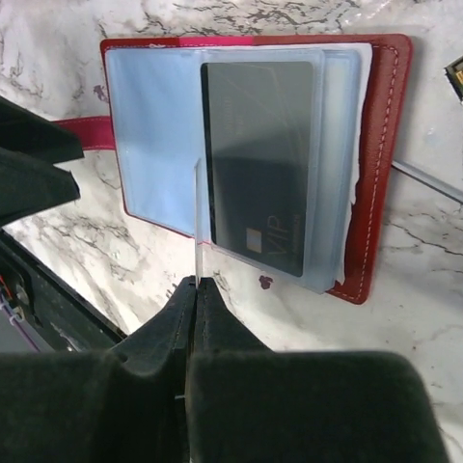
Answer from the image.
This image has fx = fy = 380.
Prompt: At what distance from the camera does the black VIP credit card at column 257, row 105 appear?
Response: Depth: 14.5 centimetres.

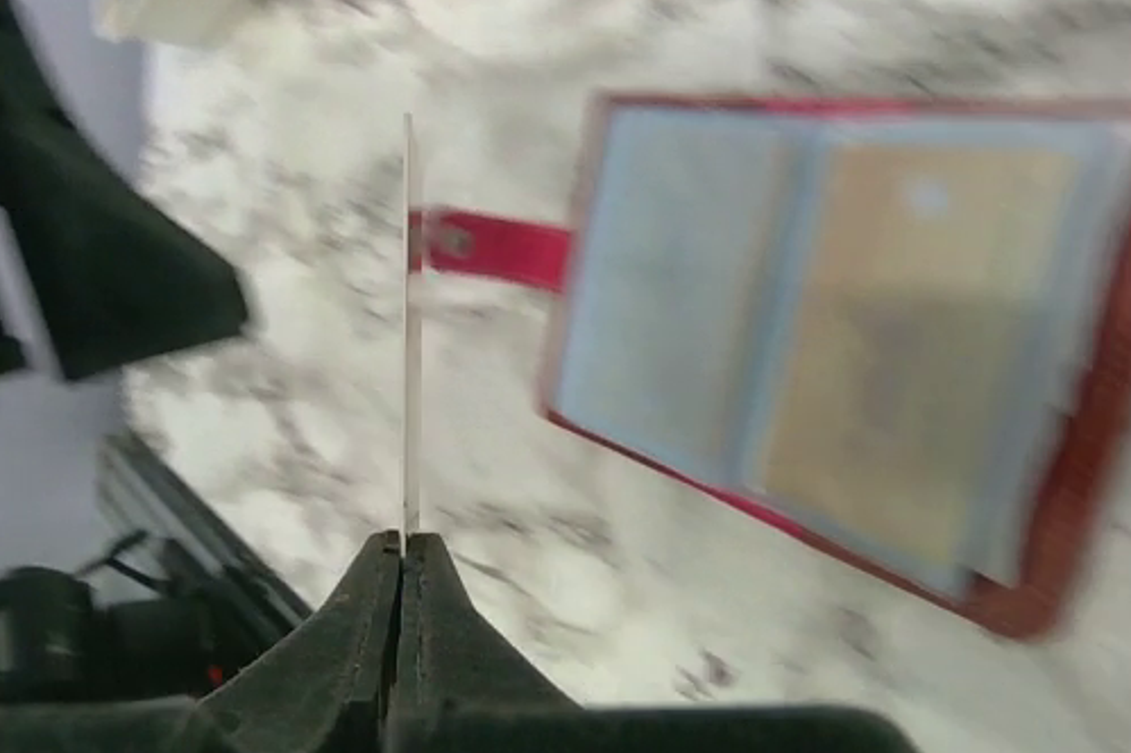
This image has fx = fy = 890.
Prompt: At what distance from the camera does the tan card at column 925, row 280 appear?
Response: Depth: 19.4 centimetres.

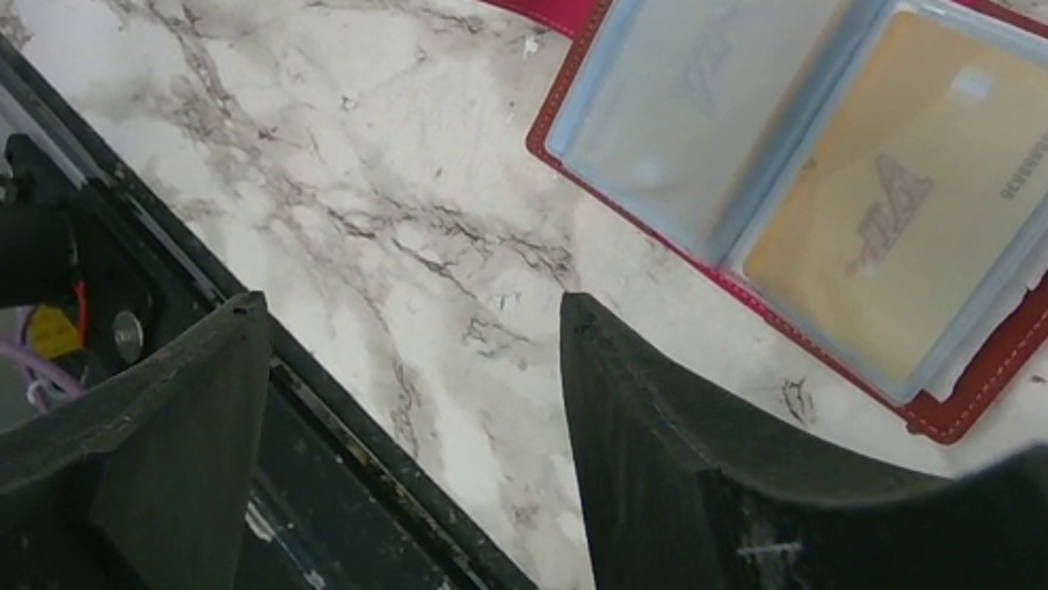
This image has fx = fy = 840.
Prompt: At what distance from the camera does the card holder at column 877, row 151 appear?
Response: Depth: 22.1 centimetres.

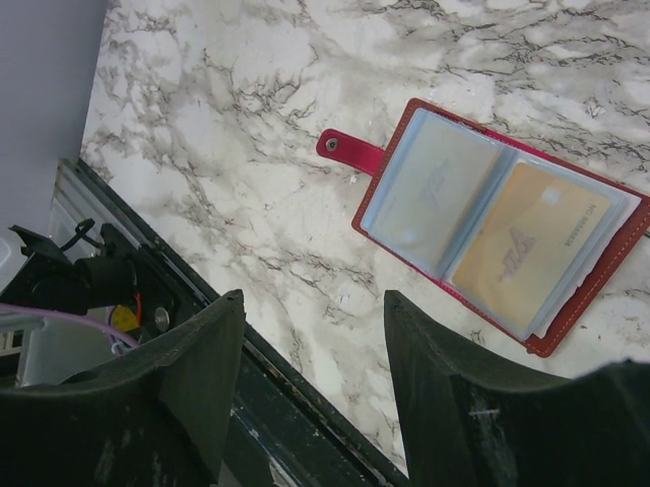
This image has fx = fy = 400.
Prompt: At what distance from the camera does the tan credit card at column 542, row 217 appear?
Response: Depth: 22.3 centimetres.

